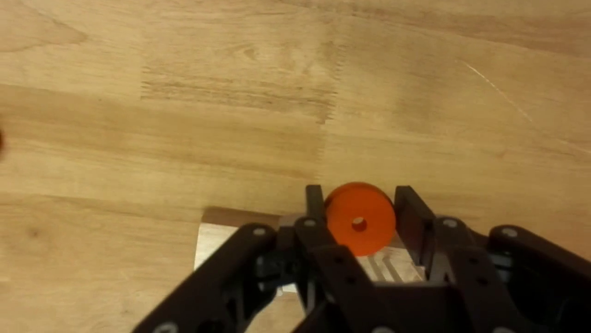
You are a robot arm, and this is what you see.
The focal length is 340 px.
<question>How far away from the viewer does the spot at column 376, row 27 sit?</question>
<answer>23.4 cm</answer>
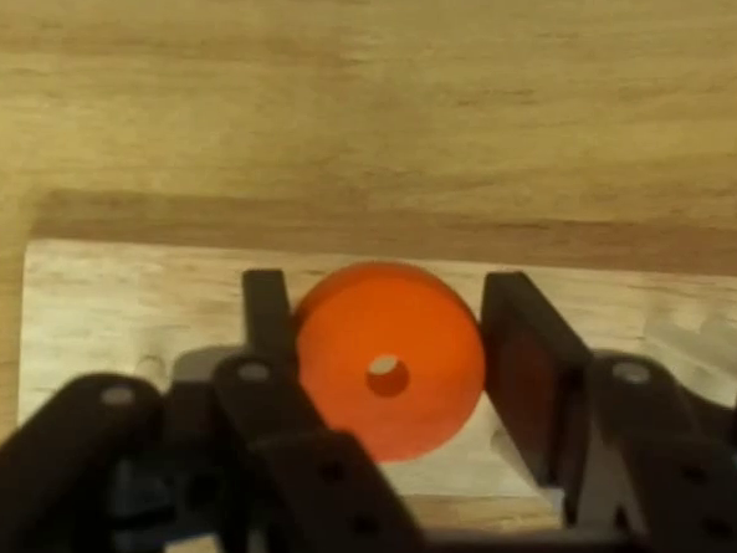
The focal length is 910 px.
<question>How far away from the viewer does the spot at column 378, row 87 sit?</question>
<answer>20.1 cm</answer>
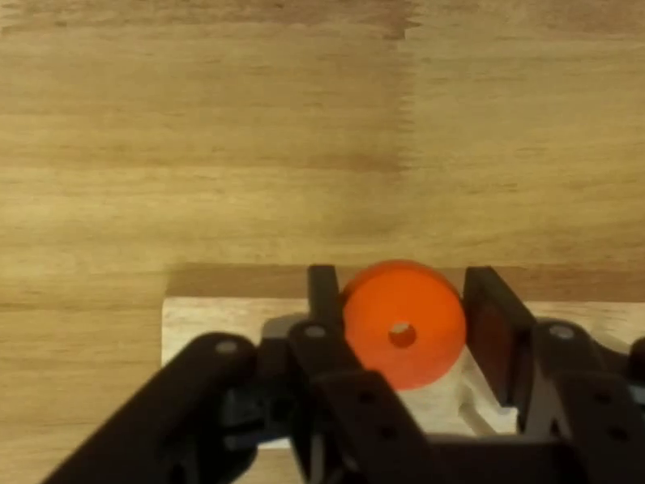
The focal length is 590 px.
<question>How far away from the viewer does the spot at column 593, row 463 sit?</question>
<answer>8.2 cm</answer>
